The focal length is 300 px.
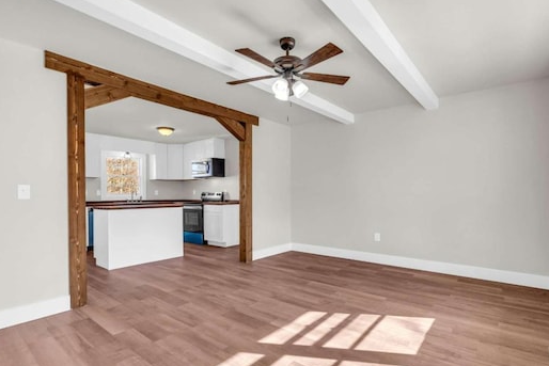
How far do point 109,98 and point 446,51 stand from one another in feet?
11.6

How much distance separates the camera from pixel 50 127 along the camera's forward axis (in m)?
2.84

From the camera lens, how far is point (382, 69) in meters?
3.24

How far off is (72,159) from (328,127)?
3920mm

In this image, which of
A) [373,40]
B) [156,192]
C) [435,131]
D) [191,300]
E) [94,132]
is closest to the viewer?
[373,40]

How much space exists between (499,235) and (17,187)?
5.23m

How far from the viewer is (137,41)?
8.58 ft

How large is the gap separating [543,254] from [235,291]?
3.62 meters

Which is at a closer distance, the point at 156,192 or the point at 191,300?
the point at 191,300

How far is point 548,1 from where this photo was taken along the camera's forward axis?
7.03 feet

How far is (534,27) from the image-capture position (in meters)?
2.47

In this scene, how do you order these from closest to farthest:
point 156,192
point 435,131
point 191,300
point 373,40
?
point 373,40, point 191,300, point 435,131, point 156,192

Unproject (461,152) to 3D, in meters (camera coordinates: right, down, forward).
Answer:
(2.53, -0.41, 4.06)

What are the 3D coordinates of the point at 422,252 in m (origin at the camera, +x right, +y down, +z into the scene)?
(2.17, 1.02, 4.33)

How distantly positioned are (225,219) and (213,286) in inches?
106

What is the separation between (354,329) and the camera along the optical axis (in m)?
2.44

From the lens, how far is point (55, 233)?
2.83m

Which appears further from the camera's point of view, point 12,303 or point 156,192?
point 156,192

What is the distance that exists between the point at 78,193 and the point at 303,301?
2518mm

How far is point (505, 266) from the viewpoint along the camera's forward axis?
369cm

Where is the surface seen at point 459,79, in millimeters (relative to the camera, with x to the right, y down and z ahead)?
(2175, -1209, 3571)

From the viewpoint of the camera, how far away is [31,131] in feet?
8.96

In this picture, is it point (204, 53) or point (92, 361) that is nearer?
point (92, 361)
